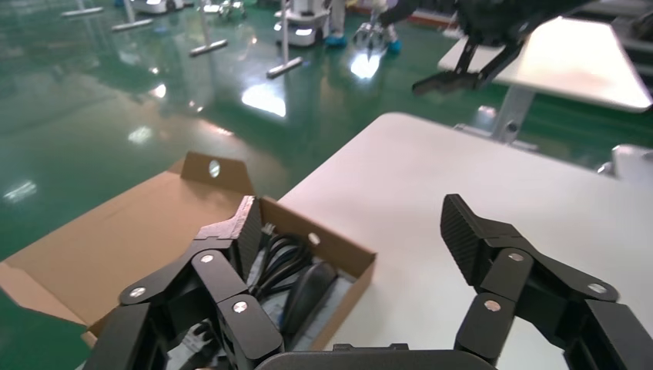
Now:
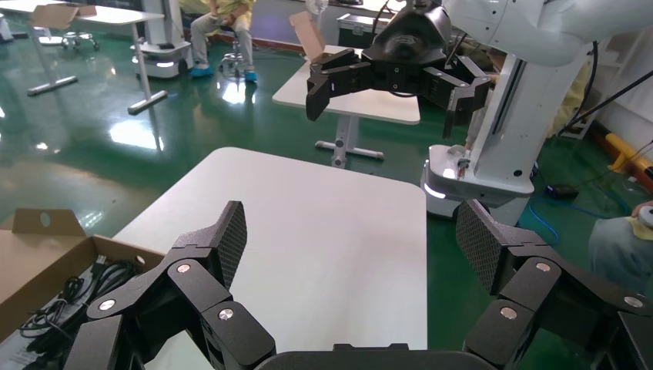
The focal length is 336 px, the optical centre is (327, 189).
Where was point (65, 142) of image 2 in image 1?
[210, 100]
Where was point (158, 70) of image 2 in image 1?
[296, 38]
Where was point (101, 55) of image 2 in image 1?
[247, 22]
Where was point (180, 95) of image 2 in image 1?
[312, 63]
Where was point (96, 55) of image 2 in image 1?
[243, 22]
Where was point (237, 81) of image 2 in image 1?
[369, 53]
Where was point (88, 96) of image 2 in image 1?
[232, 60]
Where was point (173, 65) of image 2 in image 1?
[311, 33]
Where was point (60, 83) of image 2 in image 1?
[213, 46]
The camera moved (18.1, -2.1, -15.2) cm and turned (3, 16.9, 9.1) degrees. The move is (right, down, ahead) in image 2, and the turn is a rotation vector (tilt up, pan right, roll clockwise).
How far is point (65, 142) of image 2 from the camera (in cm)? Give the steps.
Match in image 1: (210, 100)
Lens distortion: small
With the camera's turn undone = (210, 100) rotated by (-3, -16.9, -9.1) degrees = (70, 136)
Parallax in y = 136 - 142 = -6 px, too small to triangulate
Depth by eye ≈ 237.1 cm
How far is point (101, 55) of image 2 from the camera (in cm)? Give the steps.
Match in image 1: (247, 22)
Lens distortion: small
With the camera's turn undone = (247, 22) rotated by (-3, -16.9, -9.1) degrees = (106, 47)
Parallax in y = 47 - 55 = -8 px, too small to triangulate
Depth by eye ≈ 437.2 cm
